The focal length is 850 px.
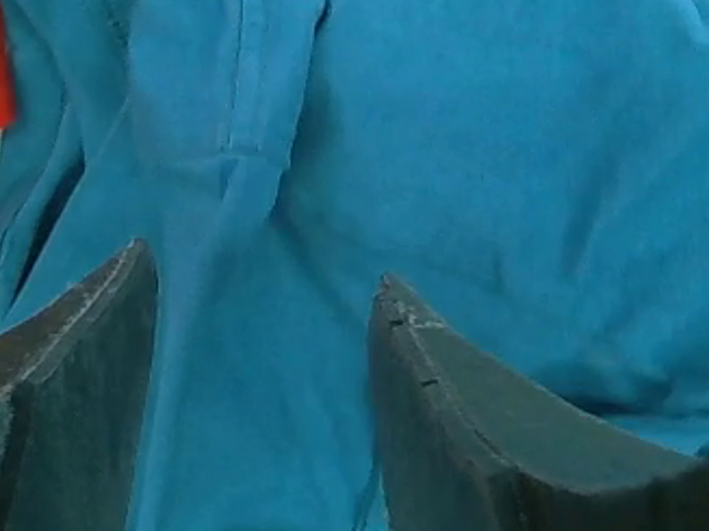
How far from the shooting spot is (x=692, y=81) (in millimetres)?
233

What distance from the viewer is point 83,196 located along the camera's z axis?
22.8 cm

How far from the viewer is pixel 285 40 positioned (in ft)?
0.646

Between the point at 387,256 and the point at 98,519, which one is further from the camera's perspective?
the point at 387,256

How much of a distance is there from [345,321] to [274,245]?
0.103ft

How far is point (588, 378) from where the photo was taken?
0.809 feet

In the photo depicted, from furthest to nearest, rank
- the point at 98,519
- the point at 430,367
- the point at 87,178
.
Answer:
the point at 87,178
the point at 98,519
the point at 430,367

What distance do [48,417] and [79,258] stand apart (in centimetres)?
13.4

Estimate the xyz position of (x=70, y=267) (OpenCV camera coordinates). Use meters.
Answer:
(-0.078, 0.001, 0.227)

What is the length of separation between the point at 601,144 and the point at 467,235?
4.5 centimetres

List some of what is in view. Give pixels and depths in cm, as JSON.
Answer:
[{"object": "sleeve", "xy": [213, 27], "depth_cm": 19.6}]

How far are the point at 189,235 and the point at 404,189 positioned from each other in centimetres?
6.5

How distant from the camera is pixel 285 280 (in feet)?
0.809

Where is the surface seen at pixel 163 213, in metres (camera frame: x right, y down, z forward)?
(-0.050, -0.014, 0.220)

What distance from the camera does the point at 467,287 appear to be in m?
0.248

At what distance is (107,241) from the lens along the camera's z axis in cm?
22.6

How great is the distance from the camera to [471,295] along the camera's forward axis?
0.814 feet

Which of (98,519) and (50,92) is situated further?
(50,92)
